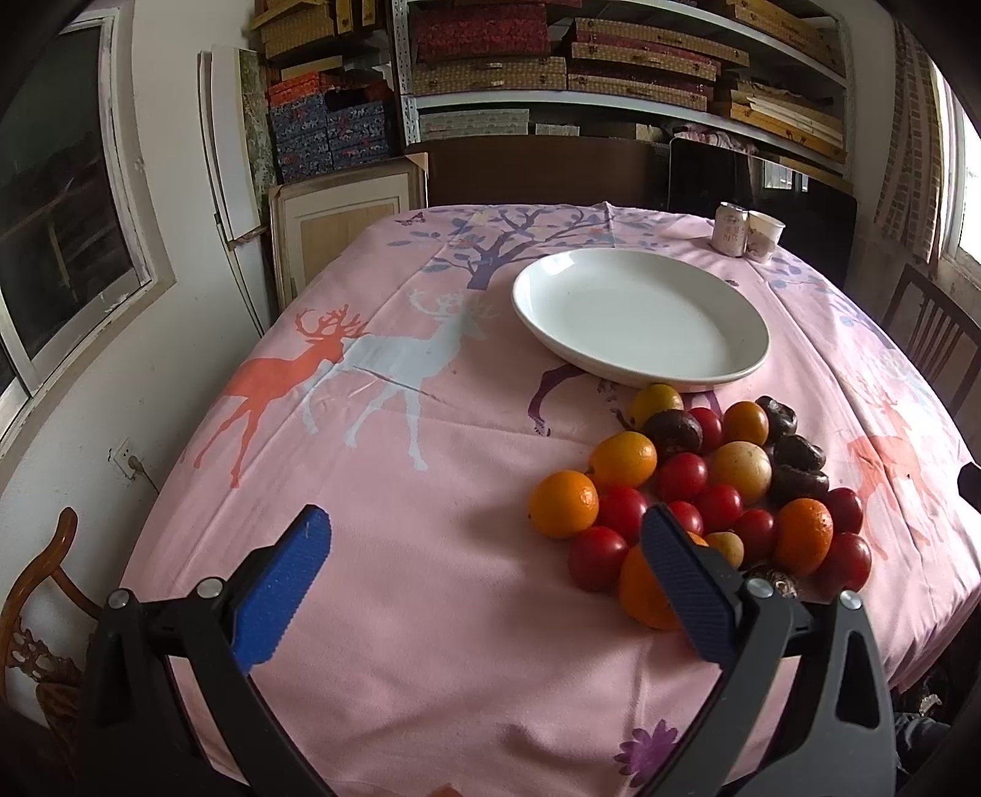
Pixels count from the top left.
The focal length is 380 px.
Q1. Answer up or down. In the frame, which way is the white plate at pixel (638, 319) from the orange at pixel (563, 504)?
A1. Up.

Q2. The small red tomato at pixel (598, 552) won't move. To reach it, does the white plate at pixel (638, 319) go up or down in the image?
A2. Down.

Q3. Answer up or down. In the frame, which way is the red fruit at pixel (621, 504) from the white plate at pixel (638, 319)?
A3. Down.

Q4. Is the orange at pixel (563, 504) narrow enough to fit in a gripper that opens to 7 centimeters? Write 1 for yes and 0 for no.
A4. 1

